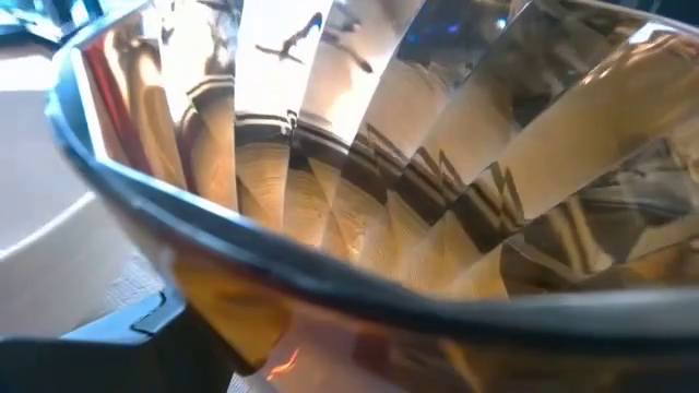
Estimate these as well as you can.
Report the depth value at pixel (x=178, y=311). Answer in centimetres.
6.5 centimetres
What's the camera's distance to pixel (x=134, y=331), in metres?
0.058 metres
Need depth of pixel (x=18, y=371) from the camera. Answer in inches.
1.4 inches
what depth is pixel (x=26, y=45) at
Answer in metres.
0.463 metres
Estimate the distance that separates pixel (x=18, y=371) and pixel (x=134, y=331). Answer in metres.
0.022 metres
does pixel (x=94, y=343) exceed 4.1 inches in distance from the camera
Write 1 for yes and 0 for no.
0
